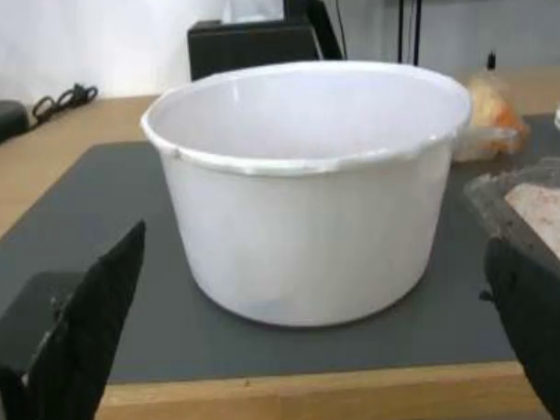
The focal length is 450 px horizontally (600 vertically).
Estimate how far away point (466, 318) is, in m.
0.288
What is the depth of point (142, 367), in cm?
27.5
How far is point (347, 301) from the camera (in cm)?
28.2
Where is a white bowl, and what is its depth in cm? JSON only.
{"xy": [305, 170], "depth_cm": 23.1}
